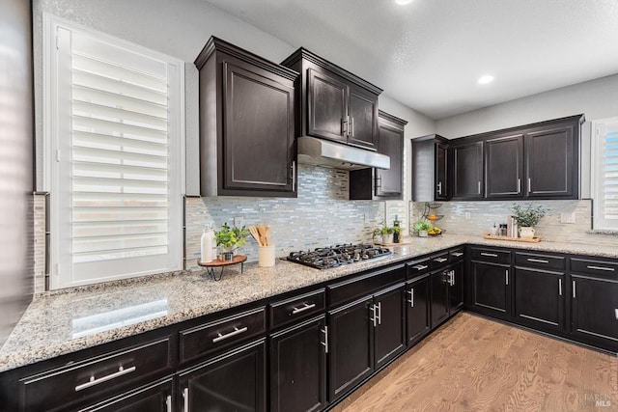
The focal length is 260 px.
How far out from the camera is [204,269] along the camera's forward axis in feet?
6.20

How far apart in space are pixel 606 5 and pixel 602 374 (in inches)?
113

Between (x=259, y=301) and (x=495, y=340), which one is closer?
(x=259, y=301)

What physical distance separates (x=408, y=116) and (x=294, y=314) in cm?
355

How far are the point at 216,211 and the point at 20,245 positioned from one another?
1.01m

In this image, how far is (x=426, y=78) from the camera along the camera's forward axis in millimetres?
3072

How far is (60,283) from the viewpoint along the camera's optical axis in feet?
4.65

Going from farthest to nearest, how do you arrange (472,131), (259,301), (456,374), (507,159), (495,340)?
(472,131) → (507,159) → (495,340) → (456,374) → (259,301)

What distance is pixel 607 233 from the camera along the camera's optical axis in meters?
2.96

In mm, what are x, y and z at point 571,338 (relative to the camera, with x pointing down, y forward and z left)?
(1360, 2717, -2695)

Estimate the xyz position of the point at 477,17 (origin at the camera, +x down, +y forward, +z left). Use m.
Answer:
(-1.45, 2.04, -1.30)

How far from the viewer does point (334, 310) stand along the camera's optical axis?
5.97ft

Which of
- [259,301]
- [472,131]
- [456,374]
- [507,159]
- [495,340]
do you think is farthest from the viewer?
[472,131]

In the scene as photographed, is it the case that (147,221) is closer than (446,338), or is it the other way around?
(147,221)

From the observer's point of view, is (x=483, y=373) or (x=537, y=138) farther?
(x=537, y=138)

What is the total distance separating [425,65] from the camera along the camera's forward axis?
2771 mm

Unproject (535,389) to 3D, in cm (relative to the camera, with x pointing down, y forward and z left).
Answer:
(142, 204, -175)

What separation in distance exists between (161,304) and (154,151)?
3.21 feet

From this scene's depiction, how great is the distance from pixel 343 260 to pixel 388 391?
3.46ft

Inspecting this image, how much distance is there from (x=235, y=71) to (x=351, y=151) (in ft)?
3.44

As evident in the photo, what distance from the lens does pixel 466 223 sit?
4.12 meters

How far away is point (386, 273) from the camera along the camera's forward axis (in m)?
2.23

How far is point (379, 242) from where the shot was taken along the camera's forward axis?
10.7 feet
